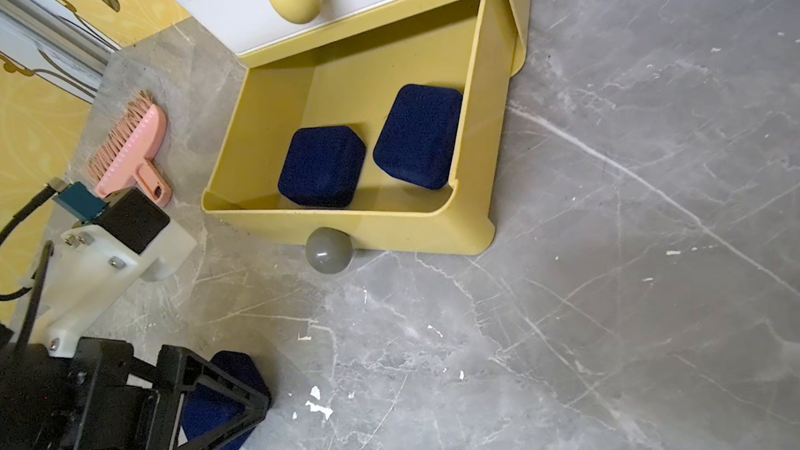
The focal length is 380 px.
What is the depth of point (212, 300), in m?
0.33
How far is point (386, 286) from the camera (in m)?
0.26
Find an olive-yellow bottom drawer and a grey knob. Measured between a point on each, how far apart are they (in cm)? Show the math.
Olive-yellow bottom drawer: pixel (345, 219), depth ≈ 22.0 cm
Grey knob: pixel (328, 250), depth ≈ 23.7 cm
Offset across the image ≈ 2.2 cm
Depth offset = 23.7 − 22.0 = 1.7 cm
Distance = √(offset across the image² + depth offset²) = √(2.2² + 1.7²) = 2.8 cm
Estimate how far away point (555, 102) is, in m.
0.25
